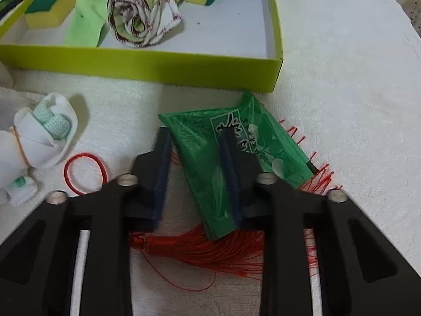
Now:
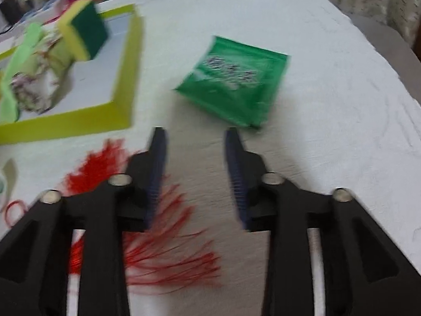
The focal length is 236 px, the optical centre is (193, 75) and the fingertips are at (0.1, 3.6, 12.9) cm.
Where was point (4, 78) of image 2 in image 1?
out of view
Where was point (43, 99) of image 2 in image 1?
[154, 31]
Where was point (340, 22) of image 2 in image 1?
out of view
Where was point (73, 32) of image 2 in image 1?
out of view
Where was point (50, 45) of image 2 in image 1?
out of view
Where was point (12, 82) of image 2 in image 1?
out of view
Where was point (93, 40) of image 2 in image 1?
out of view
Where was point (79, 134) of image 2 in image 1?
[201, 85]
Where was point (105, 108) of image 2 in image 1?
[256, 63]
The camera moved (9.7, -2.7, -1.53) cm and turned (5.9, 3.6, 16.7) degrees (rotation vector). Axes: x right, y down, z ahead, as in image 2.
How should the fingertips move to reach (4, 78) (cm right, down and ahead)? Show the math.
In image 1: out of view, so can't triangulate
Depth ~ 23.1 cm
Right of the camera ~ -24.3 cm
Down from the camera ~ 0.4 cm
Offset = (right, down, depth) - fingertips = (-24.3, 0.4, 23.1) - (0.1, 3.6, 12.9) = (-24.4, -3.2, 10.2) cm
Would closing now pinch that exact spot? no
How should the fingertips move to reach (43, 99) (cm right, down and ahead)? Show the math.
In image 1: (154, 31)
Lens distortion: too large to triangulate
Depth ~ 19.4 cm
Right of the camera ~ -14.4 cm
Down from the camera ~ 2.4 cm
Offset = (right, down, depth) - fingertips = (-14.4, 2.4, 19.4) - (0.1, 3.6, 12.9) = (-14.5, -1.2, 6.5) cm
Would closing now pinch that exact spot? no
